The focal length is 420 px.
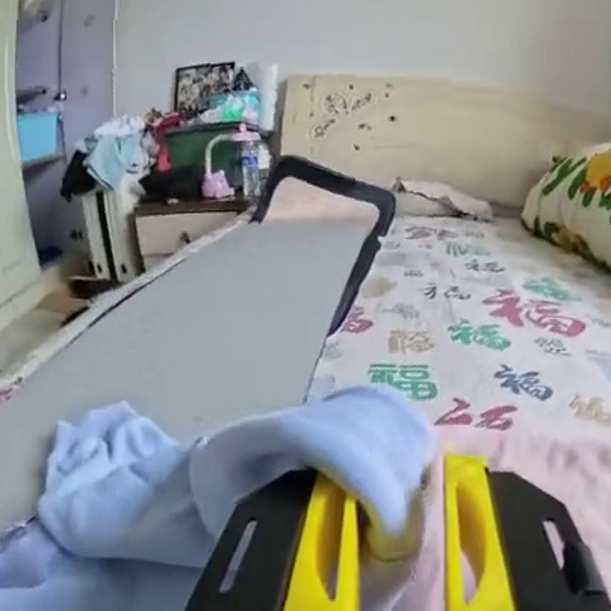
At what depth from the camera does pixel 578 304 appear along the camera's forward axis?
95.1cm

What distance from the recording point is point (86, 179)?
2197mm

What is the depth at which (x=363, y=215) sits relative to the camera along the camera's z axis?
1.831m

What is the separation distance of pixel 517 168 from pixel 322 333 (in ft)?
6.394

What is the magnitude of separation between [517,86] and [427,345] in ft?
6.888

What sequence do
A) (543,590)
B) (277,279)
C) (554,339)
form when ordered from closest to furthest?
(543,590) → (554,339) → (277,279)

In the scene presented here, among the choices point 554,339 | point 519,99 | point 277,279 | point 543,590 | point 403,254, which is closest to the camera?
point 543,590

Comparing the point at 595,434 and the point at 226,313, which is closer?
the point at 595,434

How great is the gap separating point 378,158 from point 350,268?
1.413 metres

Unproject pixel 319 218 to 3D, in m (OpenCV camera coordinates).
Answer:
(0.051, -0.358, 1.805)

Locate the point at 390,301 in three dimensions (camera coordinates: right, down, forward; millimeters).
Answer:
(181, -12, 921)

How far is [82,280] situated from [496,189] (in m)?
2.403

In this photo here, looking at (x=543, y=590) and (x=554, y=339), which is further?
(x=554, y=339)

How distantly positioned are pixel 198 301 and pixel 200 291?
7.1cm

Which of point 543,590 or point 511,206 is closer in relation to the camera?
point 543,590

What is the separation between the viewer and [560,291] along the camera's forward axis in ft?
3.415

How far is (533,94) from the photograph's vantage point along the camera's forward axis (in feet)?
6.826

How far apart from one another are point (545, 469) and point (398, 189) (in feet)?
5.758

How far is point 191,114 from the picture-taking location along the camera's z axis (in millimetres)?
2327

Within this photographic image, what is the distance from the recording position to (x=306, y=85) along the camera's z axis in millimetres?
2381

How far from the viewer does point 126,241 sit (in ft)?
7.703

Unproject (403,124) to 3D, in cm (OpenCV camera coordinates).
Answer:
(47.3, -100.7, 228.3)

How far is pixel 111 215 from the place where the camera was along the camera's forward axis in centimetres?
232.1
